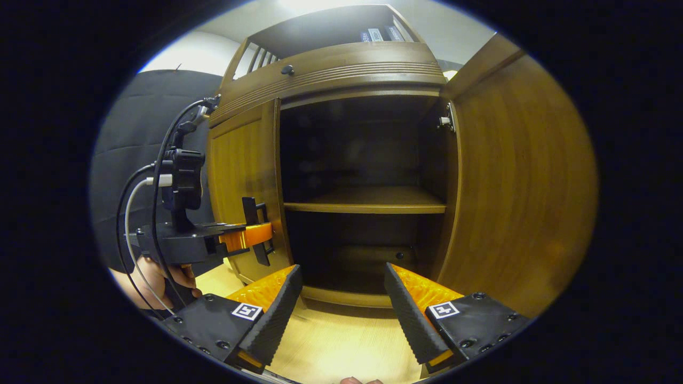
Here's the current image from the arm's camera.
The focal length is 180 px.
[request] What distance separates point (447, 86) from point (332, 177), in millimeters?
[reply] 513 millimeters.
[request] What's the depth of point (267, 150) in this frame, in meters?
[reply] 0.257 meters.
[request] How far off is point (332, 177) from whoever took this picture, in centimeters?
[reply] 62.7 centimeters.
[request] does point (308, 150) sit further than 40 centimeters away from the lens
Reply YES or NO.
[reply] YES.
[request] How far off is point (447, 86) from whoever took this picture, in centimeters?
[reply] 16.6 centimeters.
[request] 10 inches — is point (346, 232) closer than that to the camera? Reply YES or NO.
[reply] NO.
